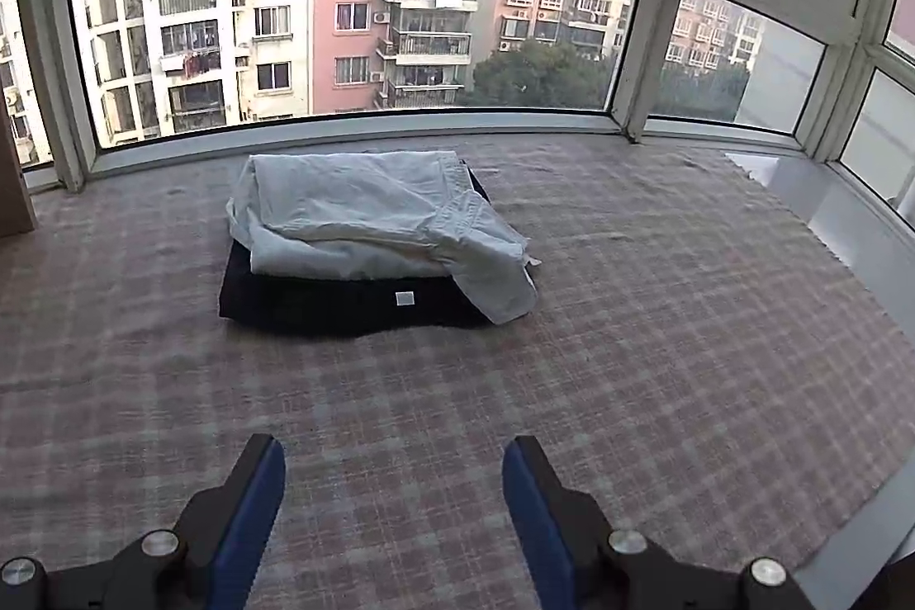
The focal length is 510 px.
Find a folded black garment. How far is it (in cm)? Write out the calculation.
Location: (341, 304)
Edges: (222, 283), (484, 326)
Apparent size = √((484 - 222)² + (326 - 283)²) = 266 px
Physical size ≈ 24.3 cm
Distance = focal length · physical size / apparent size = 510 · 24.3 / 266 = 46.6 cm
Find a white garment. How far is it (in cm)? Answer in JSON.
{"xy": [374, 225], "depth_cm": 46.6}
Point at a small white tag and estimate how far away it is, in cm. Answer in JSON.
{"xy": [405, 300], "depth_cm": 45.2}
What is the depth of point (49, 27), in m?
0.455
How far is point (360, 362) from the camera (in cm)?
42.0
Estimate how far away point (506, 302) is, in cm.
46.1
